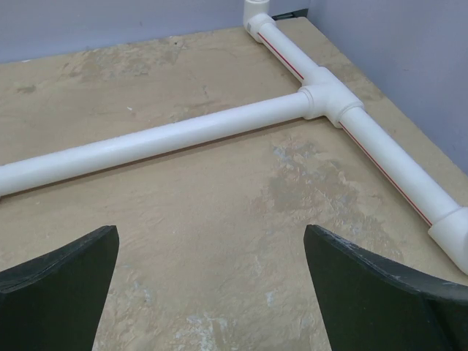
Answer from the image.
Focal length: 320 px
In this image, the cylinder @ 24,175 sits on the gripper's left.
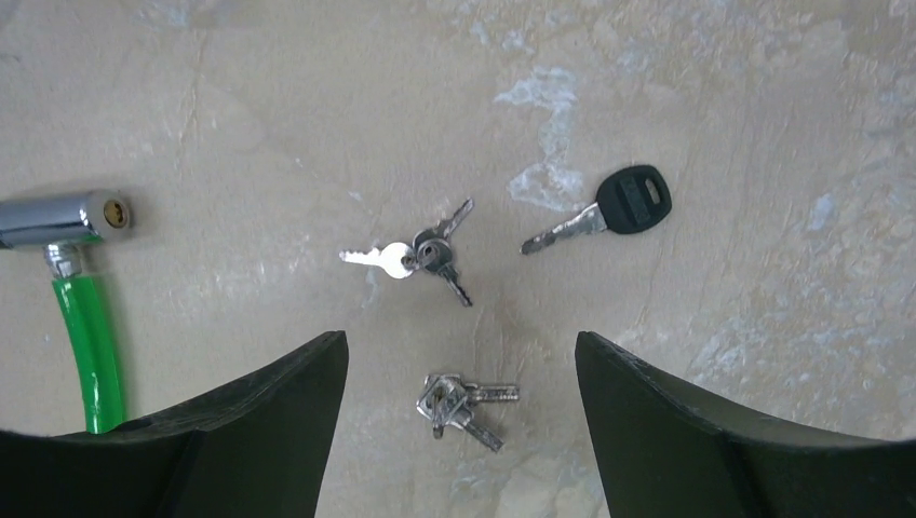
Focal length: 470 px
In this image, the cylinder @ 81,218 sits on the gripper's left.
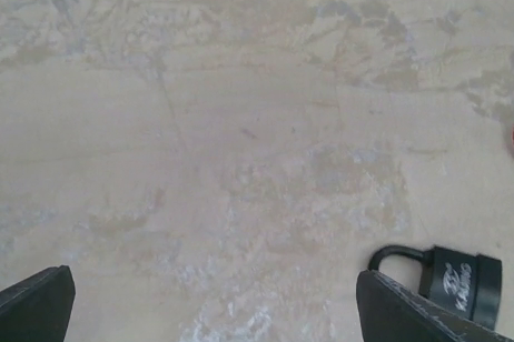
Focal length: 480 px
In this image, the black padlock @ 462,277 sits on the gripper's right.
